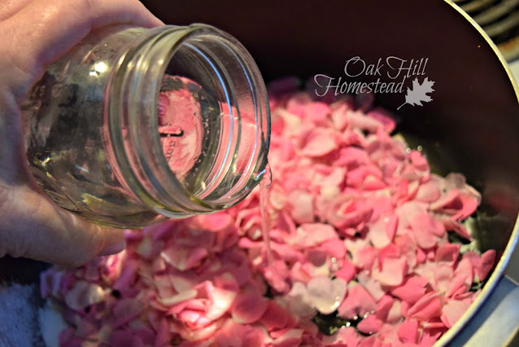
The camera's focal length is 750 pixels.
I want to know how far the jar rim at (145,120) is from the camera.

26.0 centimetres

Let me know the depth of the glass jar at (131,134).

26.1 centimetres

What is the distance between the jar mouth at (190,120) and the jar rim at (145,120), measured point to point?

5.7 centimetres

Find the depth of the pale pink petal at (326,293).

36.0 centimetres

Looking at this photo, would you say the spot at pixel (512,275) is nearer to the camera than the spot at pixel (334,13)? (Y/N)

Y

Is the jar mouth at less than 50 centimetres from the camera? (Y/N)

Y

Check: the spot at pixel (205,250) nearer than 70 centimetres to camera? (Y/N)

Y

